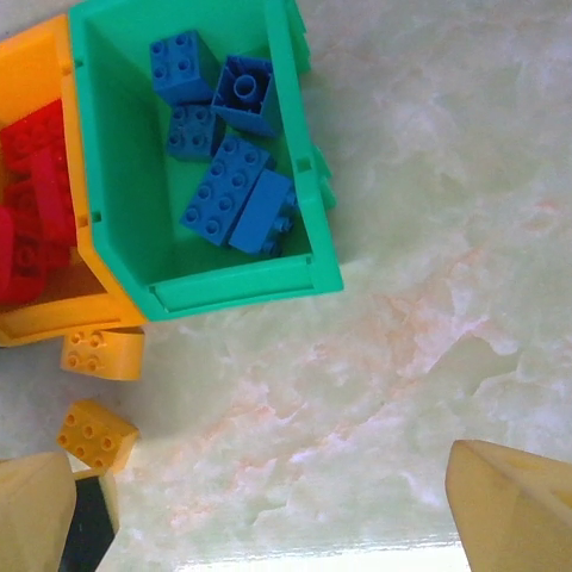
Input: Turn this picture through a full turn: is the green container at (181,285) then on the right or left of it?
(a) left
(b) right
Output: a
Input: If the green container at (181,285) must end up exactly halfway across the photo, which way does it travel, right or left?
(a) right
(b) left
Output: a
